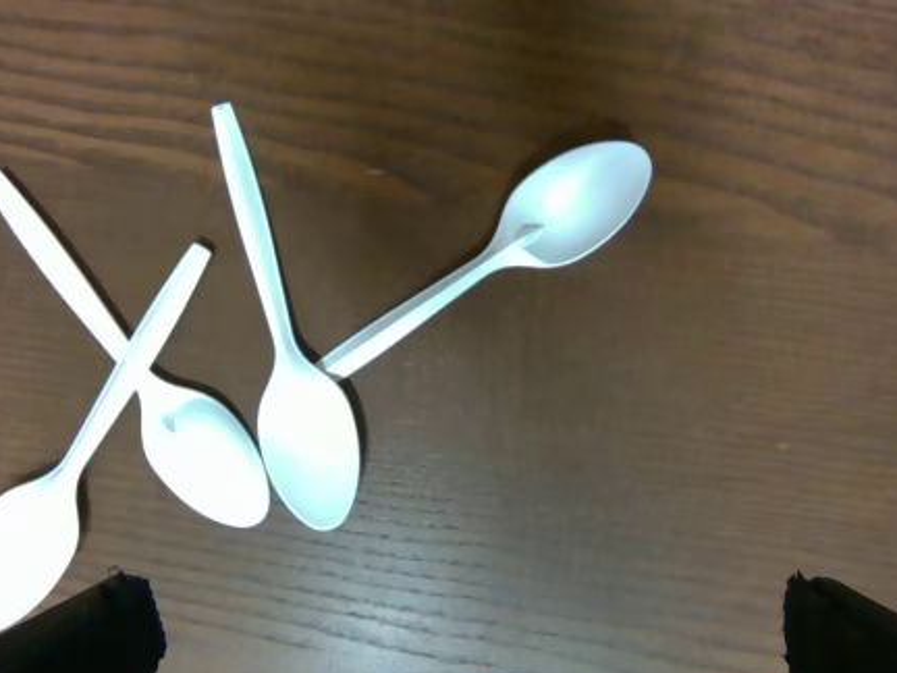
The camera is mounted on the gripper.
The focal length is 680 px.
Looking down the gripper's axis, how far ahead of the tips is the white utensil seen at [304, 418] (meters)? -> About 0.154 m
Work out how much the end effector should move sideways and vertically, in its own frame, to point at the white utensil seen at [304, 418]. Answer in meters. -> 0.061 m left / 0.056 m down
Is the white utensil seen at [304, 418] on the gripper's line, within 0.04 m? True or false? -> False
